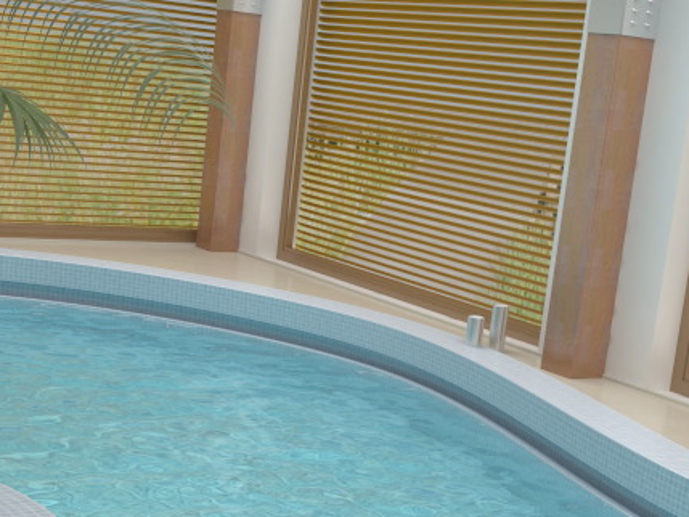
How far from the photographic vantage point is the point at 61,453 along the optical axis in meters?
7.18

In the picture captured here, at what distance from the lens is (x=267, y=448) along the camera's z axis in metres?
7.70

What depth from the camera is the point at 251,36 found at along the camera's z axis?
13171mm

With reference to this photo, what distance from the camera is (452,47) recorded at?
38.2ft

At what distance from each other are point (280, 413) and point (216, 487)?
165cm

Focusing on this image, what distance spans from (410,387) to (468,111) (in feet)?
9.10

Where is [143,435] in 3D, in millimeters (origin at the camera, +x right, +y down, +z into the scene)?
(-1090, 964, 7683)

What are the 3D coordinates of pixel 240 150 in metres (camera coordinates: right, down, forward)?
(-0.97, -1.00, 13.30)

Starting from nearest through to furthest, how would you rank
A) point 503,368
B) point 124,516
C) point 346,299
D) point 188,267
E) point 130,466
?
1. point 124,516
2. point 130,466
3. point 503,368
4. point 346,299
5. point 188,267

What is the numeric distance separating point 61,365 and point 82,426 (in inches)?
58.1

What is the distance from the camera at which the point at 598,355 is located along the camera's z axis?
9.32 metres

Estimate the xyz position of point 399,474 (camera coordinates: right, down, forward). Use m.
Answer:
(0.29, 1.14, 7.49)

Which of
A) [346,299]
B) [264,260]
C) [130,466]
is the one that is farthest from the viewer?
[264,260]

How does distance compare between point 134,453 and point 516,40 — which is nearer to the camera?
point 134,453

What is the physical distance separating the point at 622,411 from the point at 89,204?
38.3ft

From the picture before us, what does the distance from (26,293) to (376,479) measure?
493cm

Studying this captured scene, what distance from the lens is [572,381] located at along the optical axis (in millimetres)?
9161

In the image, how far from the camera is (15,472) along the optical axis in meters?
6.78

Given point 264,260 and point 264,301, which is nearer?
point 264,301

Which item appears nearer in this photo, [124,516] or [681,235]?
[124,516]

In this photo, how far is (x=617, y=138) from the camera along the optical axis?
357 inches

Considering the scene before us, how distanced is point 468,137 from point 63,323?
3.49 m

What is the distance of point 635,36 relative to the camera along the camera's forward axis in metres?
8.99
